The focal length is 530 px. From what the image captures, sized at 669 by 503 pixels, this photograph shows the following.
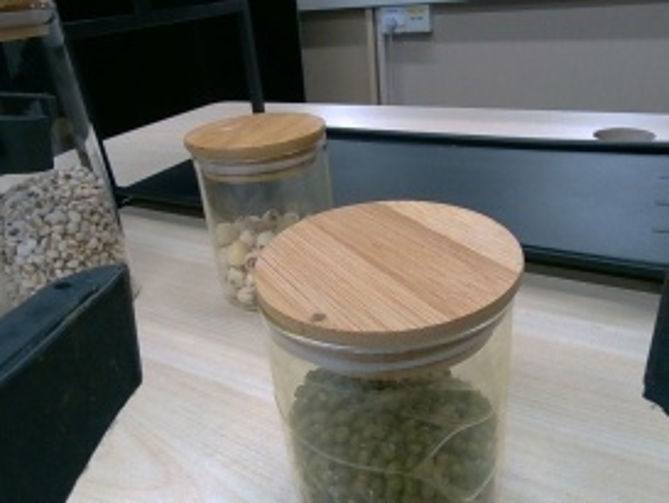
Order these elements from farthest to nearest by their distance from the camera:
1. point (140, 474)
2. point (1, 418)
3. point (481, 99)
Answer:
point (481, 99) > point (140, 474) > point (1, 418)

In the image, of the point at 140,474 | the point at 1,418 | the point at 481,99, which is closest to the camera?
the point at 1,418

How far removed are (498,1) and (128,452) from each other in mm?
1994

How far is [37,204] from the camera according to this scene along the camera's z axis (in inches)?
10.93

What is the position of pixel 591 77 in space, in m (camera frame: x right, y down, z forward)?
(0.871, -0.589, 1.779)

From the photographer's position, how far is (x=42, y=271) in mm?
287

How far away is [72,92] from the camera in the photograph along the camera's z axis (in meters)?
0.283

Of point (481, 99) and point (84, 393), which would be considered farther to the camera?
point (481, 99)

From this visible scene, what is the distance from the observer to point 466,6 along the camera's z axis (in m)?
1.905

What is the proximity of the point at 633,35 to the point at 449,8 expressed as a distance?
62.8cm

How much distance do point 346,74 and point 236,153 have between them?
2.092 metres

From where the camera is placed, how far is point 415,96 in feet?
7.049

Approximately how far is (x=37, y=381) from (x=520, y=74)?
2.075 m

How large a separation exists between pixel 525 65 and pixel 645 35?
37.7 cm

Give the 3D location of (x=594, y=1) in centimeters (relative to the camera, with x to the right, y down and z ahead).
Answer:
(83.7, -80.5, 168.9)

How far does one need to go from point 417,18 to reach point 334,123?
1.521 m

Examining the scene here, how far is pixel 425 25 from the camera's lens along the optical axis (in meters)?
1.999

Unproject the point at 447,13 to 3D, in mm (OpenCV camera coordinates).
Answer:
(417, -877, 1948)

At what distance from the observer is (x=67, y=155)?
28.3 cm

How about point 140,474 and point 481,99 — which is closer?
point 140,474

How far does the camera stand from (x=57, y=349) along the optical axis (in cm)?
7.0

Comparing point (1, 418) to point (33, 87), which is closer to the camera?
point (1, 418)

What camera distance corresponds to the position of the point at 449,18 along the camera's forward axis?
195.0 cm
